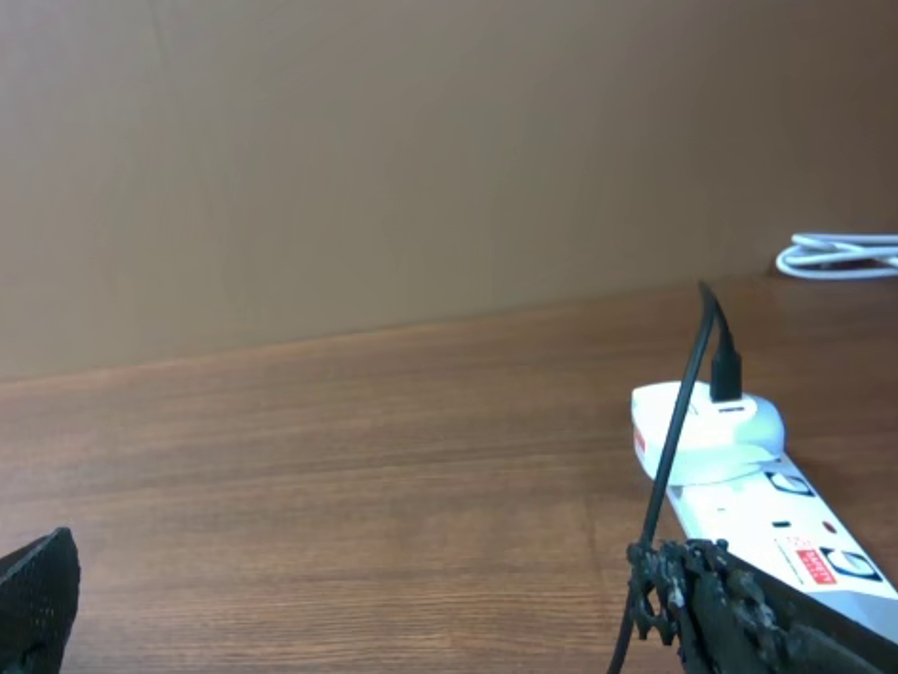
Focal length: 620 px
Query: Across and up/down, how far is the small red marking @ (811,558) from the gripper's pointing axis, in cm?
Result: right by 18.7, down by 12.4
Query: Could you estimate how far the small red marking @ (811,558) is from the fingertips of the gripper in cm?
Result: 25.9
